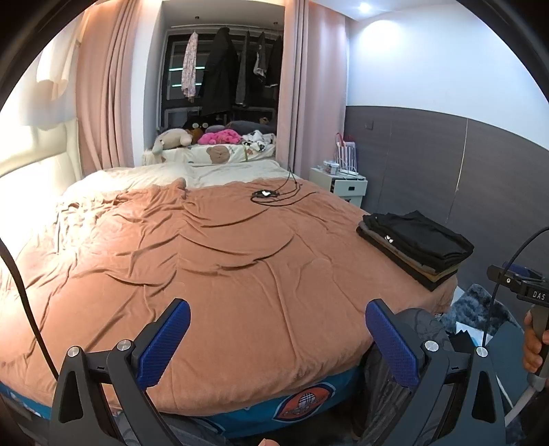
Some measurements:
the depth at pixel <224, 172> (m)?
Depth: 1.480 m.
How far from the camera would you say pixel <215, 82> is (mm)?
Around 1615 mm.
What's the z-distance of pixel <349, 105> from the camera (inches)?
73.3 in from the camera.
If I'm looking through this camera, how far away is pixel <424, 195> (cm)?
134.3 cm from the camera.
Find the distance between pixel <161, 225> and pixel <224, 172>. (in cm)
The distance is about 85.1 cm.
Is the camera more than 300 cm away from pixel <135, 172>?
No.
